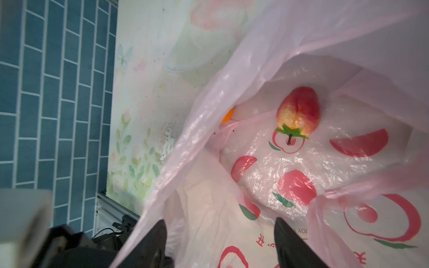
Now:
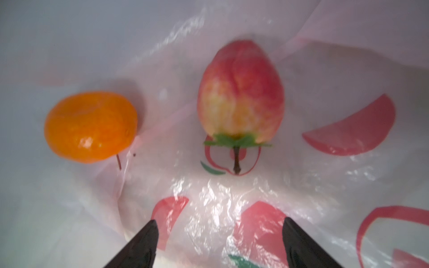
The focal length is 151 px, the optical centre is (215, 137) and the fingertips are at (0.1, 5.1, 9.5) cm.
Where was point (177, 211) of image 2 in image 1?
[249, 164]
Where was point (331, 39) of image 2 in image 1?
[356, 96]
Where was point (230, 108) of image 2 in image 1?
[292, 117]
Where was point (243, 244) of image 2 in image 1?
[282, 189]
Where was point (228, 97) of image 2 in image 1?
[293, 111]
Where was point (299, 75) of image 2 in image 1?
[333, 109]
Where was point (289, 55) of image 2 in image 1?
[330, 99]
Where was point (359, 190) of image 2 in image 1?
[355, 176]
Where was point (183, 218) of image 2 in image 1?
[251, 168]
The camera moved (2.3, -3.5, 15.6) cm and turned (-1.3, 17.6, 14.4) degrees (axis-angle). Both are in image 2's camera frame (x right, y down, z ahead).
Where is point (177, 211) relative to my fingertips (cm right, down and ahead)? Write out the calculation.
In image 1: (249, 164)
Lens distortion: small
Corrected for the turn = (249, 164) rotated by (1.3, -17.6, -14.4) degrees = (208, 157)
Parallax in y = 157 - 211 = -54 px
Pixels from centre = 157 - 137 = 20 px
Depth = (focal length · move down - pixels from centre · move ahead) / parallax = (151 · (-3.5) - 20 · 15.6) / (-54) = (-528.5 - 312) / (-54) = -840.5 / (-54) = 15.6 cm
Right of the camera ≈ -3.9 cm
Down from the camera ≈ 7.1 cm
From the fingertips = (right, down, depth) - fingertips = (-3.9, 7.1, 15.6) - (0.1, 5.1, 9.5) = (-4.0, 2.0, 6.1) cm
Between the fingers? no
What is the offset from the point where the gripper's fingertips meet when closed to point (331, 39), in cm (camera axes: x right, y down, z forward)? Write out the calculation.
In image 1: (356, 96)
Lens distortion: small
Corrected for the turn = (356, 96) rotated by (1.3, -17.6, -14.4) degrees = (276, 77)
Parallax in x = 276 - 331 = -55 px
Pixels from centre = 276 - 215 = 61 px
Depth = (focal length · move right - pixels from centre · move ahead) / parallax = (151 · 2.3 - 61 · 15.6) / (-55) = (347.3 - 951.6) / (-55) = -604.3 / (-55) = 11.0 cm
Right of the camera ≈ 8.5 cm
Down from the camera ≈ -6.7 cm
From the fingertips = (right, down, depth) - fingertips = (8.5, -6.7, 11.0) - (0.1, 5.1, 9.5) = (8.4, -11.8, 1.5) cm
Between the fingers? no
